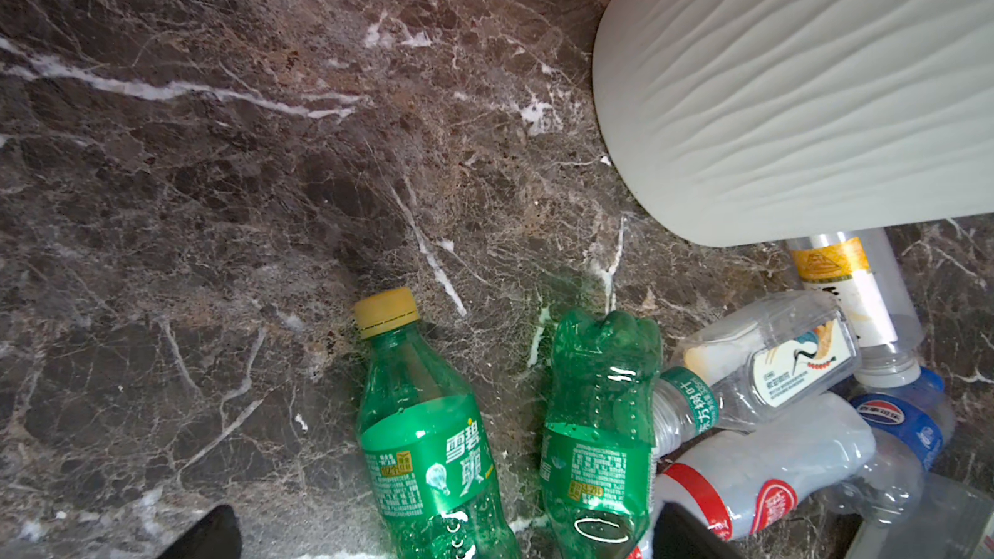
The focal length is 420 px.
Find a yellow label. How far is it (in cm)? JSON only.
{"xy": [828, 263], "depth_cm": 33.6}
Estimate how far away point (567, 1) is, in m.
0.32
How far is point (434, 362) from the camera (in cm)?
20.5
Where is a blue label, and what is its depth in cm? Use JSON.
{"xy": [887, 412], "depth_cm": 33.0}
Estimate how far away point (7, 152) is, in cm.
19.2
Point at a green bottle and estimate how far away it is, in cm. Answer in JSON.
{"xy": [423, 441], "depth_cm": 18.4}
